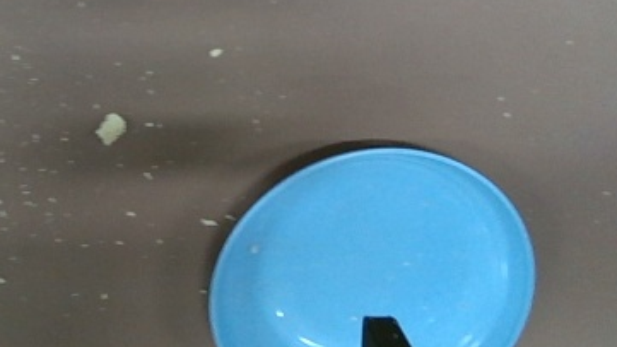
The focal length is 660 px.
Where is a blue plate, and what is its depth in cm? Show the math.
Pixel: (404, 235)
Opposite edges: (216, 338), (525, 231)
Size in the image = √((525 - 216)² + (338 - 231)²) = 327 px
Physical size ≈ 19.7 cm
Distance = focal length · physical size / size in the image = 660 · 19.7 / 327 = 39.8 cm
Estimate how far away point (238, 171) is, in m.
0.398
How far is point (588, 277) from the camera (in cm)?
43.3
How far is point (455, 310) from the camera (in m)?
0.425
